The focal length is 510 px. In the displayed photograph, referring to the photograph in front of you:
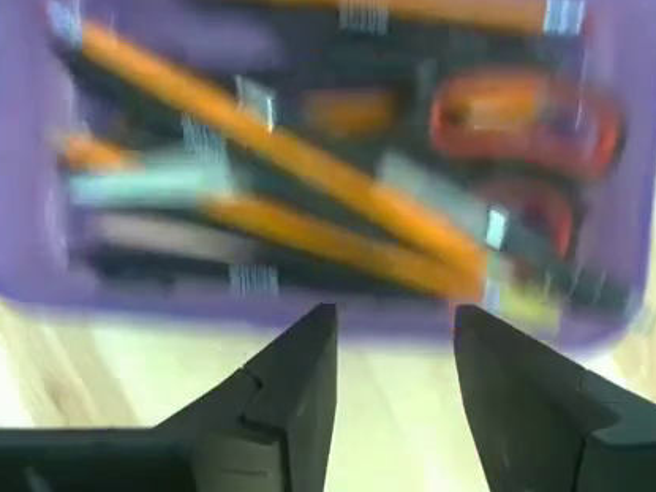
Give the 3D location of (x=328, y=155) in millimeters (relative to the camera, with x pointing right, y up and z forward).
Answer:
(0, 31, 175)

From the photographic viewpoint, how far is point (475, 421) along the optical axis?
3.65 inches

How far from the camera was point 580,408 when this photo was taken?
6.2cm

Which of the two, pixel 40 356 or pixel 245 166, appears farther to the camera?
pixel 40 356

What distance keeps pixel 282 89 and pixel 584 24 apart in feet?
0.372

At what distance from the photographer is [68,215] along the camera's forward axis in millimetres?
194

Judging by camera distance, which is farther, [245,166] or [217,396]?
[245,166]

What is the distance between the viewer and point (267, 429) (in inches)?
2.30

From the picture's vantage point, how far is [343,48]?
17.8cm

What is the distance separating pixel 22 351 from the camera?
214mm

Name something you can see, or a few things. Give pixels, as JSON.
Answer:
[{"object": "red-handled scissors", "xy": [530, 130]}]

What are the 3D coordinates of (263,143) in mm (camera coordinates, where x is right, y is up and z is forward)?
(-22, 36, 179)

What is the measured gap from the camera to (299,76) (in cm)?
18.0

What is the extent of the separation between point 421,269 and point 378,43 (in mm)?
80

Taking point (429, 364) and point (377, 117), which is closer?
point (377, 117)

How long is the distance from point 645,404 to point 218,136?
0.155m

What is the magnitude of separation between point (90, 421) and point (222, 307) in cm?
8.2

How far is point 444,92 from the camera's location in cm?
17.8
